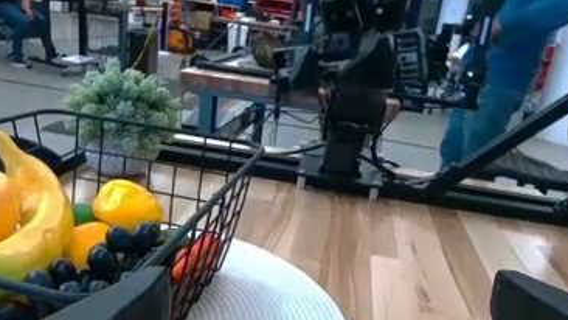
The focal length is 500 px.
which one is more distant the point at (320, 261) or the point at (81, 182)
Answer in a sentence.
Given the point at (320, 261) and the point at (81, 182), the farther one from the lens is the point at (81, 182).
how far is it the point at (320, 261) to the point at (5, 205)
Answer in a sentence.
The distance separating the point at (320, 261) and the point at (5, 205) is roughly 30 cm.
How far is the point at (10, 97) from me, looking through this camera? Answer in a sentence.
Measured from the camera, the point at (10, 97) is 382 cm away.
What's the 3D distance the point at (377, 95) to the point at (81, 182)? Answer in a sentence.
The actual distance between the point at (377, 95) and the point at (81, 182) is close to 42 cm.
